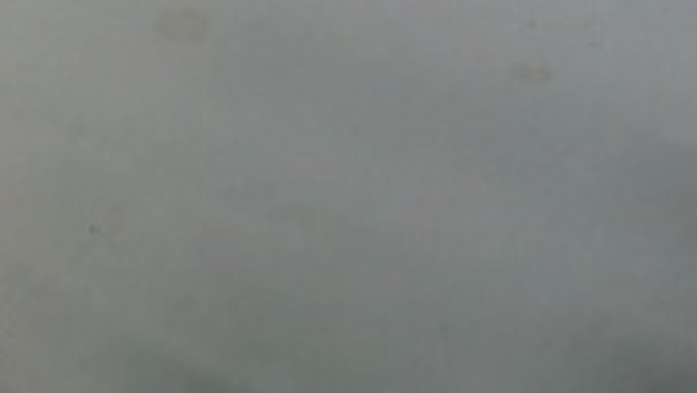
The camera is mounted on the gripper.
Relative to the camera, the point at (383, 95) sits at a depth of 13.5cm.
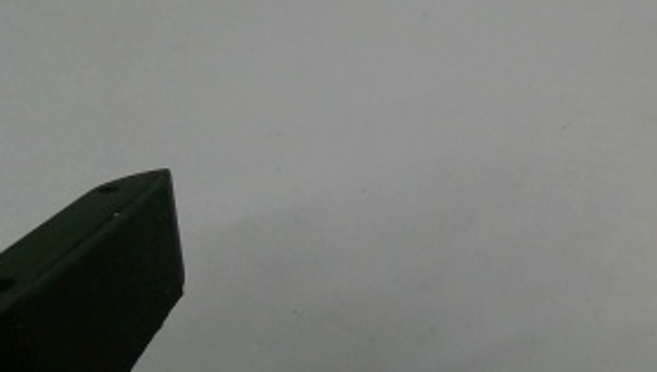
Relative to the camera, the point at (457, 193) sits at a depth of 17.0cm.
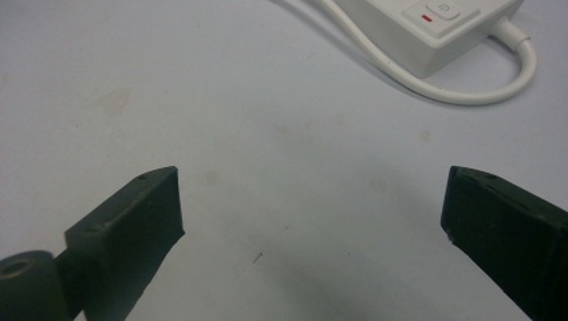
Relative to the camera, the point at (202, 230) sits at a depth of 14.3cm.
